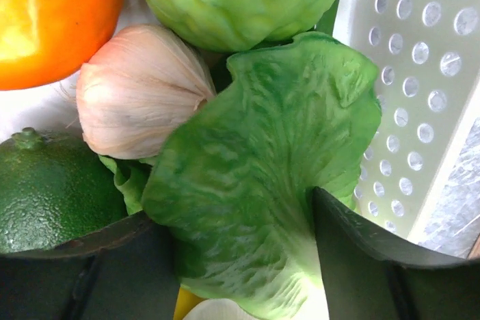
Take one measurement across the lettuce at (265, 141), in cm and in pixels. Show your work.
Real size ≈ 10.7 cm
Edge pixels: (223, 298), (294, 38)
Size in pixels = √((294 − 223)² + (298 − 38)²) = 270 px
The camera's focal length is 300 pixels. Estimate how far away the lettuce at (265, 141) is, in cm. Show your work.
Depth = focal length × real size ÷ size in pixels = 300 × 10.7 ÷ 270 = 11.9 cm
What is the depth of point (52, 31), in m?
0.08
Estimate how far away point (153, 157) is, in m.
0.10
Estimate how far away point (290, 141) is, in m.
0.11
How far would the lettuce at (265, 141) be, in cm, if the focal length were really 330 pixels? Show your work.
Depth = focal length × real size ÷ size in pixels = 330 × 10.7 ÷ 270 = 13.1 cm
